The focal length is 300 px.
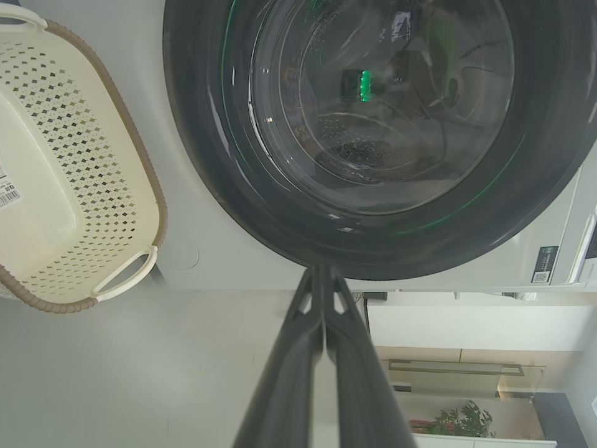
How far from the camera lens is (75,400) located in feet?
1.549

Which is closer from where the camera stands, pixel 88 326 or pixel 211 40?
pixel 211 40

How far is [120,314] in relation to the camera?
0.584 meters

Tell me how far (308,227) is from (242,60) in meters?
0.232

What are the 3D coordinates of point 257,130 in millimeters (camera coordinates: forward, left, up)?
(439, 57, 131)

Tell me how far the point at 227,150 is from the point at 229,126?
0.033m

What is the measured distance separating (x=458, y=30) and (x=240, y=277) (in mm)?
455

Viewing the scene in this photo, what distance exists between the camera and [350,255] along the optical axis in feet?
1.433

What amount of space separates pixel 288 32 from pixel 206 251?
337 mm

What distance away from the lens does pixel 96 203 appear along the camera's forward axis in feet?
1.491

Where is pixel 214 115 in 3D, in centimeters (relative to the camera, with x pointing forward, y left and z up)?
(39.3, 10.5, 13.6)

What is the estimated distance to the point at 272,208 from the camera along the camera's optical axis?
438 millimetres

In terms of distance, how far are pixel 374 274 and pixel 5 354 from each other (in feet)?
1.668

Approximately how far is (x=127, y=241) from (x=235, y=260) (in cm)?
16.1

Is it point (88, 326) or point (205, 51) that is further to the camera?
point (88, 326)

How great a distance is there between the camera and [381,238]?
0.422 metres

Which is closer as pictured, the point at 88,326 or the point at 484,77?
the point at 484,77

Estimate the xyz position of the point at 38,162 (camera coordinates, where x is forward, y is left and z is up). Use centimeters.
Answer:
(43.1, 35.8, 8.4)

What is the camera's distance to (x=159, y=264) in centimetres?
54.0

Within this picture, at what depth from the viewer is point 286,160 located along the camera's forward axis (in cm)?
45.8

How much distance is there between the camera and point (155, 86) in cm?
40.2
